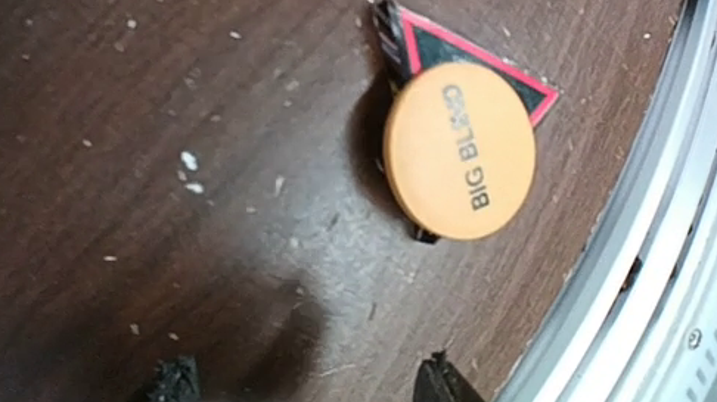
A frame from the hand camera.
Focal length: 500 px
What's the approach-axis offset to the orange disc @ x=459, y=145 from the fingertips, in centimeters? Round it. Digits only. 5
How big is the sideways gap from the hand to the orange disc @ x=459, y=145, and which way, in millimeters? 40 right
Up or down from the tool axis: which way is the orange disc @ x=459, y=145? up
